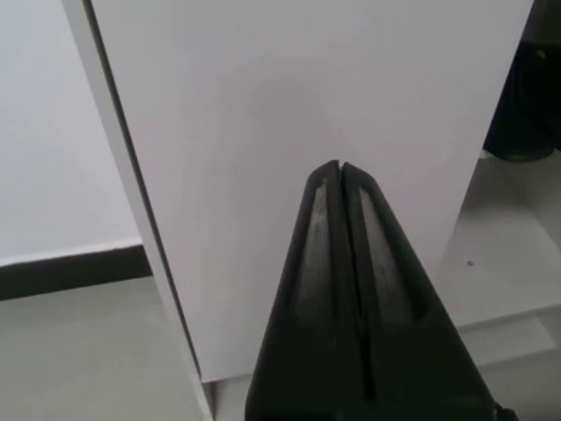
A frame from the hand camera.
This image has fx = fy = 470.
Between the surface at [112, 256] and the surface at [74, 381], what's the distance?
a. 74.4 cm
b. 10.5 cm
c. 20.1 cm
d. 38.7 cm
=> c
Is the surface at [74, 381] in front of the surface at [250, 293], as seen from the camera?
a. No
b. Yes
=> a
distance camera the surface at [521, 373]
a. 34.7 cm
b. 74.2 cm
=> b
Roughly how far is the surface at [496, 253] from the surface at [521, 373] in the actual scene?
a. 21.1 cm
b. 39.2 cm
c. 11.3 cm
d. 73.0 cm
=> a
